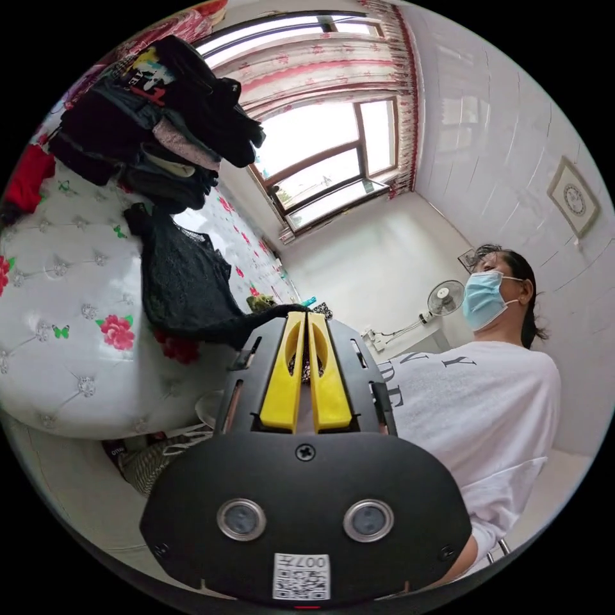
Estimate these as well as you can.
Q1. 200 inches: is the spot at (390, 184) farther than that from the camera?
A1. nope

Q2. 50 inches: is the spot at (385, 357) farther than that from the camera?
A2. yep

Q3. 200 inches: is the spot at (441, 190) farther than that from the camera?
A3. nope

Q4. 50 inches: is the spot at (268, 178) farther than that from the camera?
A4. yep

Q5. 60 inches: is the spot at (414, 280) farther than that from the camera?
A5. yep

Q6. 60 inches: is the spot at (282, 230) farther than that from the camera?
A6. yep

